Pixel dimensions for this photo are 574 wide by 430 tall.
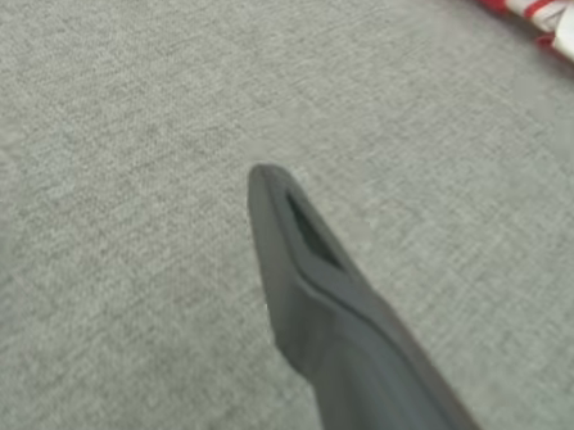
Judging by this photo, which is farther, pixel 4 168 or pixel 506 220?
pixel 506 220

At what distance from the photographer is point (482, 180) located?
176 mm

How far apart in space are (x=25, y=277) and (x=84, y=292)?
10 millimetres

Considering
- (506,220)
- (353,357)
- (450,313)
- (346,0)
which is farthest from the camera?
(346,0)

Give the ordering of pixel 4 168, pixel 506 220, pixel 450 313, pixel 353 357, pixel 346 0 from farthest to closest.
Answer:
pixel 346 0, pixel 506 220, pixel 450 313, pixel 4 168, pixel 353 357

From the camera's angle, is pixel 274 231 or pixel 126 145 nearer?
pixel 274 231

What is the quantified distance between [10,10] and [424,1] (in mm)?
157

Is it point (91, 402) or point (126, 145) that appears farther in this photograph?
point (126, 145)

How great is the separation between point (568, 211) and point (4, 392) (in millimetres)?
150

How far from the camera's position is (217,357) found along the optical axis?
4.19 inches

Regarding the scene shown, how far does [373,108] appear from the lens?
17.7 centimetres

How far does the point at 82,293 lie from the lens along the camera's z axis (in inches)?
4.04

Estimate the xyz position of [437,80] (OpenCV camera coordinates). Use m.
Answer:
(0.044, -0.041, 0.203)

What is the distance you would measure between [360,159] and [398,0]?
0.334 ft

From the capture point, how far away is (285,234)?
0.092 meters

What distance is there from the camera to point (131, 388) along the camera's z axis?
9.6 centimetres

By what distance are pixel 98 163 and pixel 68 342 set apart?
4.1 centimetres

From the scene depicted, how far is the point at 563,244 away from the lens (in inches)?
6.79

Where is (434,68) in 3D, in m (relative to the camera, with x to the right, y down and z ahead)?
(0.044, -0.046, 0.209)

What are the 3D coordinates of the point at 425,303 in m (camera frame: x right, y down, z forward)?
(0.026, 0.017, 0.136)

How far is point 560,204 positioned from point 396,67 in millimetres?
56

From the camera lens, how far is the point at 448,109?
19.4 cm

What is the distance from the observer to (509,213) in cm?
17.1
